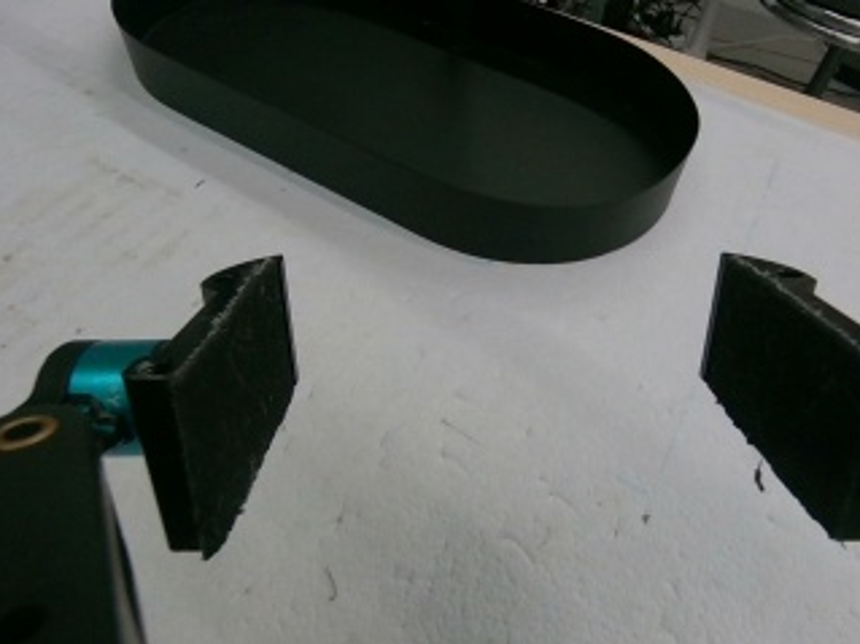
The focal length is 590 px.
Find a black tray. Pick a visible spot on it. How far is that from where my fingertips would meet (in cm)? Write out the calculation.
Where the fingertips would meet: pixel (498, 357), depth ~ 11.2 cm
Black tray: pixel (478, 114), depth ~ 29.2 cm
Forward = object depth - fingertip depth = 29.2 - 11.2 = 18.0 cm
Right of the fingertips ~ 0.4 cm
Down from the fingertips ~ -11.0 cm
Total distance = sqrt(forward**2 + right**2 + down**2) = sqrt(18.0**2 + 0.4**2 + (-11.0)**2) = 21.1 cm
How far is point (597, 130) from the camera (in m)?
0.29
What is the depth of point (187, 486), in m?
0.07
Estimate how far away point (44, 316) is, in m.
0.20
